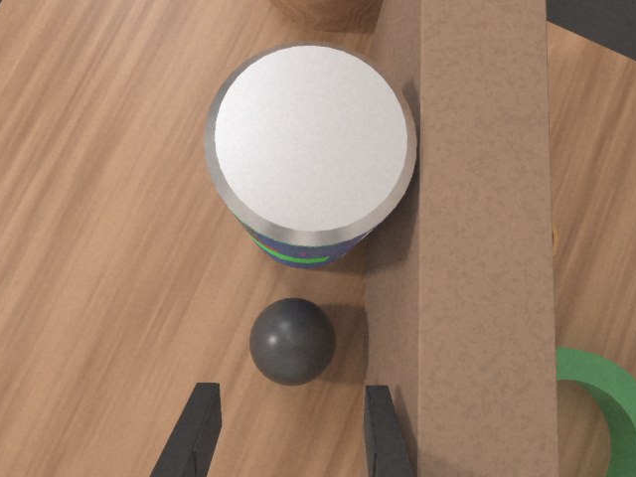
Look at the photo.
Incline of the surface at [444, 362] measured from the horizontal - 0 deg
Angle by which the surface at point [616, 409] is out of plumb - 1 deg
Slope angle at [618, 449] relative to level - 90 deg
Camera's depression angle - 82 deg
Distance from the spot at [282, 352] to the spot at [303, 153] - 10.5 centimetres
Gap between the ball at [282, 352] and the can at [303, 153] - 1.6 centimetres
